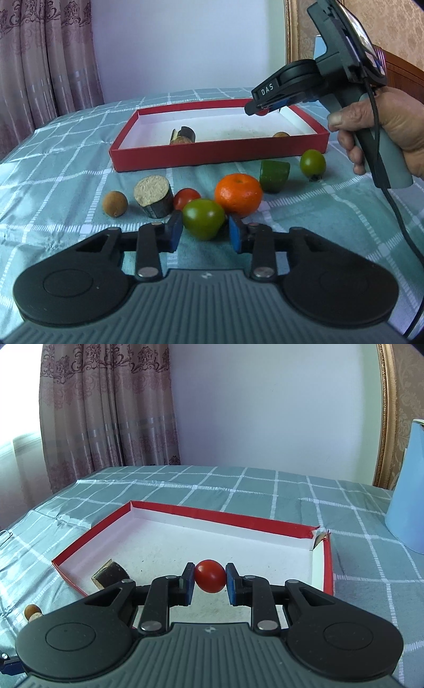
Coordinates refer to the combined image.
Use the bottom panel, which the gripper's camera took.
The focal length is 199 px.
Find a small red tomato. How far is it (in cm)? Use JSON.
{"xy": [210, 579], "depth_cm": 11.9}
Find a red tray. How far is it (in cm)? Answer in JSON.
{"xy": [220, 517], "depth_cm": 28.5}
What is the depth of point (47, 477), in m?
0.671
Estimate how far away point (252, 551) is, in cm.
25.5
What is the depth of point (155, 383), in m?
1.021
